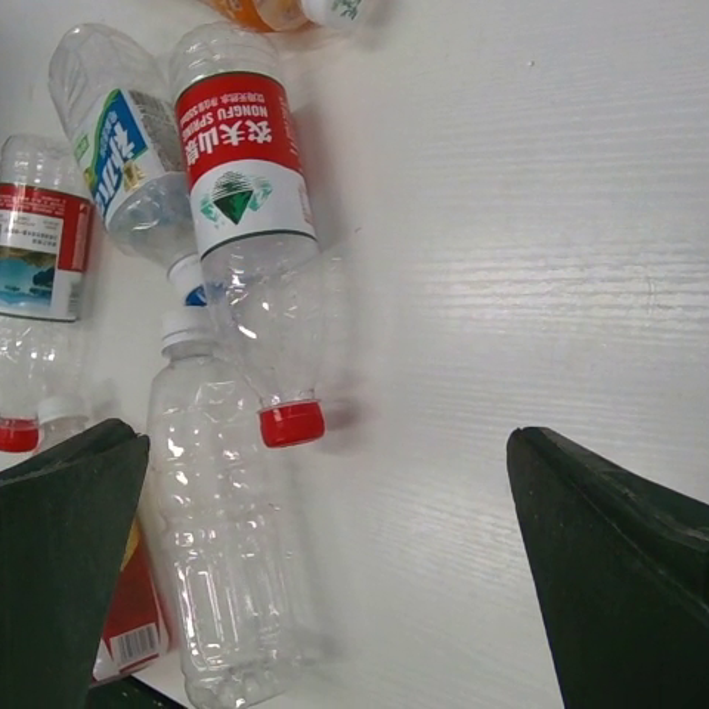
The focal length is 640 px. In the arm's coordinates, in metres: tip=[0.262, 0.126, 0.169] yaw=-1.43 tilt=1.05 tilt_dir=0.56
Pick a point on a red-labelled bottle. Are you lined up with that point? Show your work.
Red-labelled bottle: pixel (242, 192)
Spot straight below the gripper: (542, 408)
Offset right in the image ~ -0.128 m
Offset up in the image ~ 0.104 m
Image right, in the arm's axes = (cos(yaw), sin(yaw)) = (cos(-1.43), sin(-1.43)) = (0.140, -0.990)
Image up, in the arm's axes = (-sin(yaw), cos(yaw)) = (0.990, 0.140)
Move = offset right * image right + offset up * image up = -0.128 * (0.140, -0.990) + 0.104 * (0.990, 0.140) = (0.085, 0.141) m
New position = tip + move = (0.262, 0.126) + (0.085, 0.141) = (0.347, 0.267) m
Length of the move = sqrt(0.085**2 + 0.141**2) = 0.165 m
Lined up (within 0.02 m)? 0.165 >= 0.02, so no
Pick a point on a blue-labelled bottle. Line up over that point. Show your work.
Blue-labelled bottle: pixel (115, 141)
Spot straight below the gripper: (542, 408)
Offset right in the image ~ -0.222 m
Offset up in the image ~ 0.149 m
Image right, in the arm's axes = (cos(yaw), sin(yaw)) = (cos(-1.43), sin(-1.43)) = (0.140, -0.990)
Image up, in the arm's axes = (-sin(yaw), cos(yaw)) = (0.990, 0.140)
Move = offset right * image right + offset up * image up = -0.222 * (0.140, -0.990) + 0.149 * (0.990, 0.140) = (0.116, 0.241) m
New position = tip + move = (0.262, 0.126) + (0.116, 0.241) = (0.378, 0.367) m
Length of the move = sqrt(0.116**2 + 0.241**2) = 0.267 m
Already lined up (within 0.02 m)? 0.267 >= 0.02, so no
